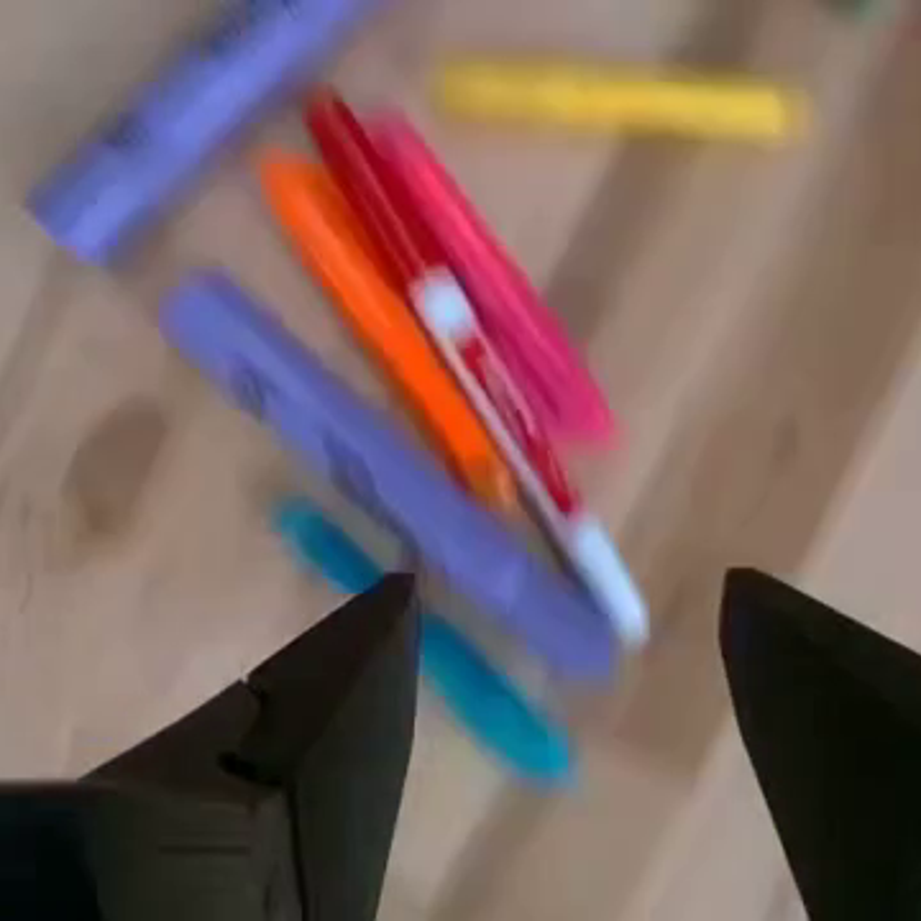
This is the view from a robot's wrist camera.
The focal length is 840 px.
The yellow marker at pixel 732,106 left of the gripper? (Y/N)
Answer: N
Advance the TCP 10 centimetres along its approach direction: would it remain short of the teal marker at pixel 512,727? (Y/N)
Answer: N
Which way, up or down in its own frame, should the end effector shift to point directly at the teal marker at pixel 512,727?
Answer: For pointing at the teal marker at pixel 512,727, the required vertical shift in the gripper's frame is down.
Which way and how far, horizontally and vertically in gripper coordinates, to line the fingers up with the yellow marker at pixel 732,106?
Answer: Go 42 millimetres to the right and 65 millimetres up.
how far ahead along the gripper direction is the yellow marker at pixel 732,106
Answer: Looks like 111 millimetres.
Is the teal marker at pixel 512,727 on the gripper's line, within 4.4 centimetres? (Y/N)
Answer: N
